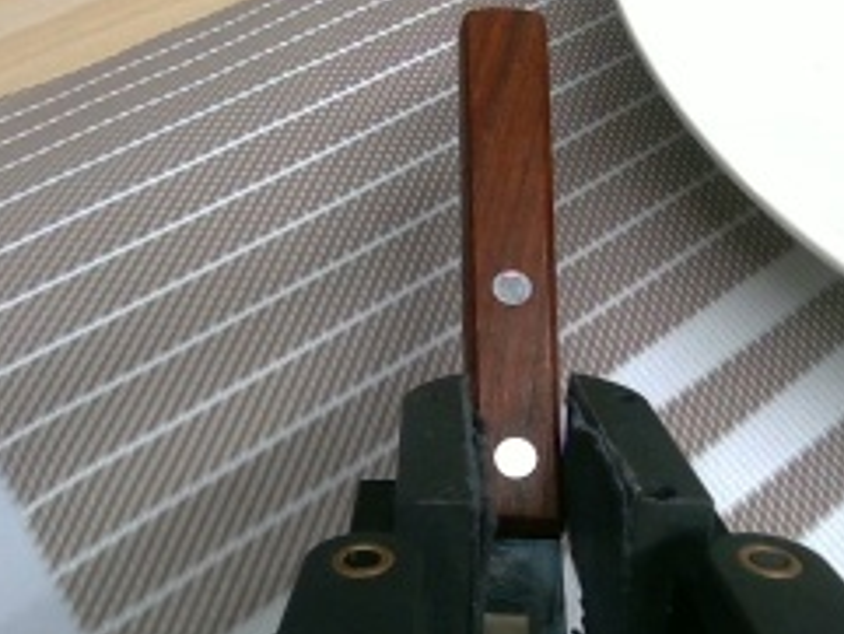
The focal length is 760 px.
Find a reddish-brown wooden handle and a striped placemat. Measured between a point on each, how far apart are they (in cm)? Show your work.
Reddish-brown wooden handle: pixel (509, 338), depth ≈ 9.9 cm
Striped placemat: pixel (169, 222), depth ≈ 15.5 cm
Offset across the image ≈ 7.1 cm
Depth offset = 15.5 - 9.9 = 5.6 cm
Distance = √(offset across the image² + depth offset²) = √(7.1² + 5.6²) = 9.0 cm
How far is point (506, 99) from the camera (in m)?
0.111
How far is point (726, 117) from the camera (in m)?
0.133
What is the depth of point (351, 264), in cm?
15.4
